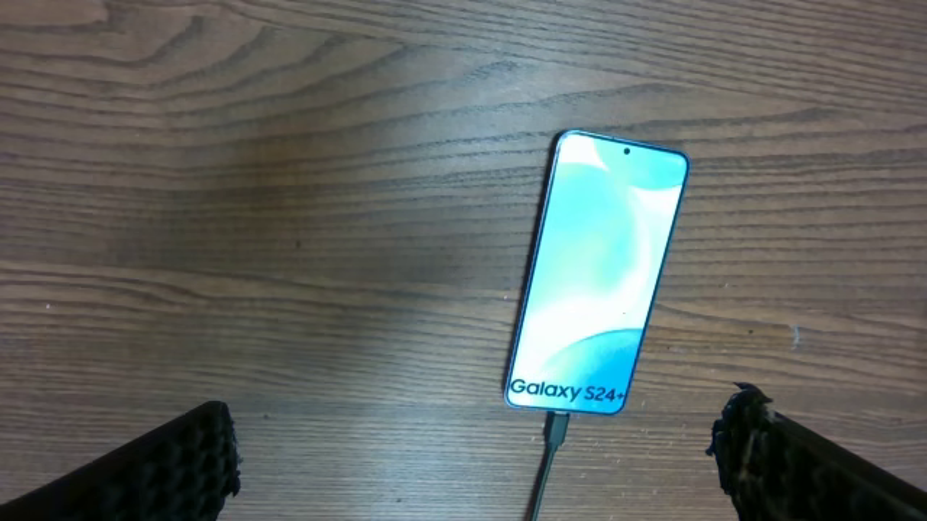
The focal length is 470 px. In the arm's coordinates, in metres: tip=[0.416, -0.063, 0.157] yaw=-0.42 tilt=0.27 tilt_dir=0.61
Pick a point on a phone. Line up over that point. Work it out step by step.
Phone: at (616, 180)
Going straight down, the gripper lands at: (419, 258)
Error right in the image ≈ 0.103 m
Error up in the image ≈ 0.043 m
Image right, in the arm's axes = (cos(yaw), sin(yaw)) = (cos(-0.42), sin(-0.42)) = (0.913, -0.408)
Image up, in the arm's axes = (-sin(yaw), cos(yaw)) = (0.408, 0.913)
Move = error right · image right + error up · image up = 0.103 · (0.913, -0.408) + 0.043 · (0.408, 0.913) = (0.112, -0.003) m
Target = tip + move = (0.416, -0.063) + (0.112, -0.003) = (0.528, -0.066) m
Distance to move = √(0.112² + (-0.003)²) = 0.112 m
Lined up to begin with (within 0.02 m)? 0.112 ≥ 0.02, so no
